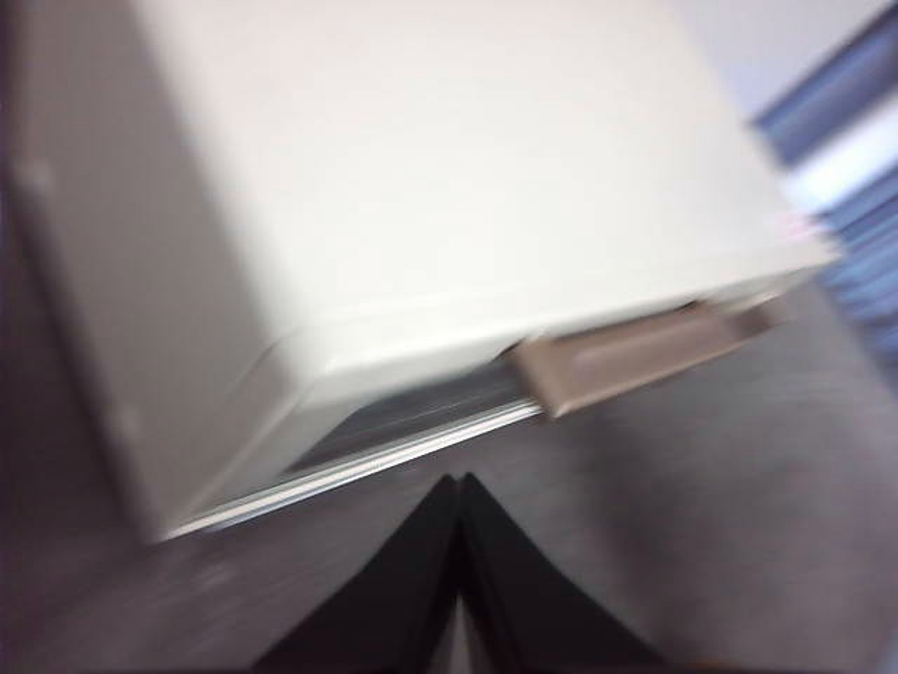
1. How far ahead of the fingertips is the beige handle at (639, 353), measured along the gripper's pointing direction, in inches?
It's 4.4 in.
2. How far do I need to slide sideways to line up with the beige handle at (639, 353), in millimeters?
Approximately 65 mm to the right.
